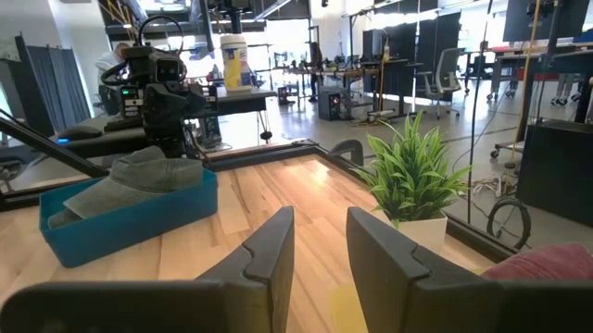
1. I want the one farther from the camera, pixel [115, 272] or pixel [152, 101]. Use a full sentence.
In terms of distance to the camera, between pixel [115, 272] and pixel [152, 101] the larger belongs to pixel [152, 101].
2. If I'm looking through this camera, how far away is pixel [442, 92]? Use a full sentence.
From the viewpoint of this photo, pixel [442, 92] is 4.824 meters away.
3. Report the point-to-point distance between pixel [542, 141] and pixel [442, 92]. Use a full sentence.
The 3D distance between pixel [542, 141] and pixel [442, 92] comes to 3.179 meters.
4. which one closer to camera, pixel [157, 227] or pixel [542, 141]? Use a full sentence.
Between pixel [542, 141] and pixel [157, 227], the nearer to the camera turns out to be pixel [157, 227].
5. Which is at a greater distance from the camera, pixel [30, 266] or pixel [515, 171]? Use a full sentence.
Of pixel [30, 266] and pixel [515, 171], the one farther from the camera is pixel [515, 171].
